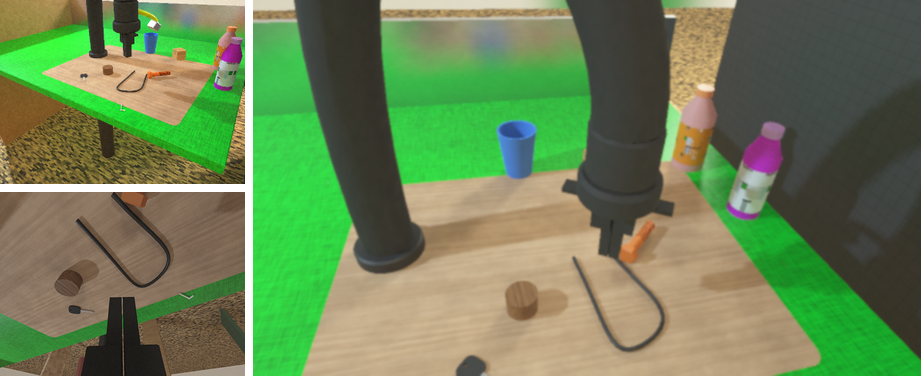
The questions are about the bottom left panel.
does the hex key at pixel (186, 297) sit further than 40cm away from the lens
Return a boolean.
false
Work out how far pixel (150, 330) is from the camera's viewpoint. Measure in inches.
54.4in
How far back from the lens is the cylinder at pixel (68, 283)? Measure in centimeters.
18.5cm
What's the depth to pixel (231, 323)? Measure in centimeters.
126.8cm
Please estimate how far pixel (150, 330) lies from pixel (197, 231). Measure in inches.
55.2in
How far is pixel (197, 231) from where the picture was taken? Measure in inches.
6.3in
